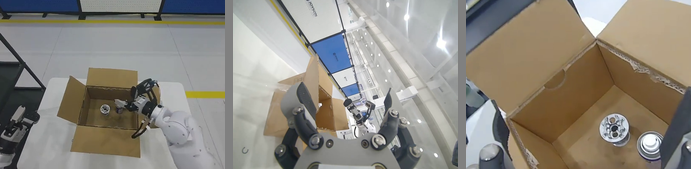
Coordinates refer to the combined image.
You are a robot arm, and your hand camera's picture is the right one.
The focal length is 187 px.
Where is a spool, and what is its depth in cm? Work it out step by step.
Pixel: (612, 128)
Edges: (614, 113), (614, 144)
Size in the image = 144 − 113 = 31 px
Real size ≈ 5.8 cm
Distance = focal length × real size ÷ size in the image = 187 × 5.8 ÷ 31 = 35.0 cm
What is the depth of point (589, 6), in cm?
182.2
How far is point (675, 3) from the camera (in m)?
0.321
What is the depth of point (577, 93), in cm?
42.3
